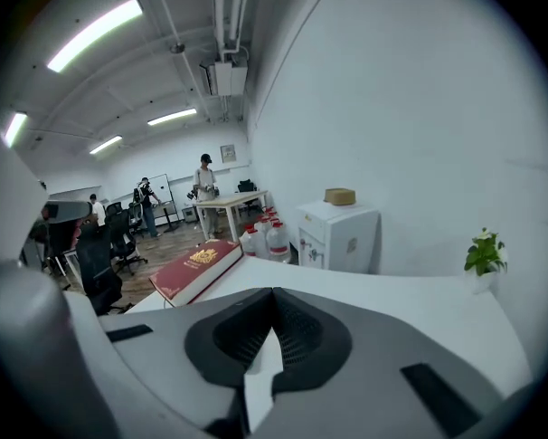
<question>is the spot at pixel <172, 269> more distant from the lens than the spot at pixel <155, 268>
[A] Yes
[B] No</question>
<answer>[B]</answer>
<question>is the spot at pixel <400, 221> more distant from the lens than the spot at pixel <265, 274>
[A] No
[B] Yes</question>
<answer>[B]</answer>
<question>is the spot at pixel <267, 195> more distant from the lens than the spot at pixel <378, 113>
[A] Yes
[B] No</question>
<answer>[A]</answer>
